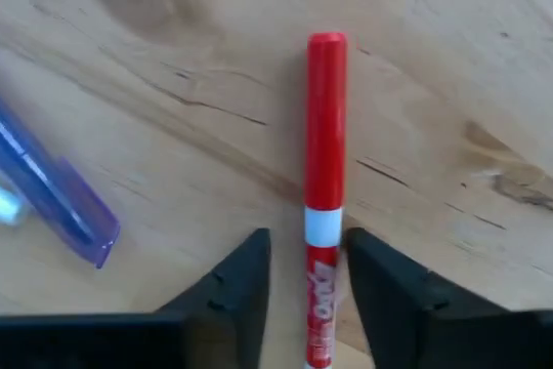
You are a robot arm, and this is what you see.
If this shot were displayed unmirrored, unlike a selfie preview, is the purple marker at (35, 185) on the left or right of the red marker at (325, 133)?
left
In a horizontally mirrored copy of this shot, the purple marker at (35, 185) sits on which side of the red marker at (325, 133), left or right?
right
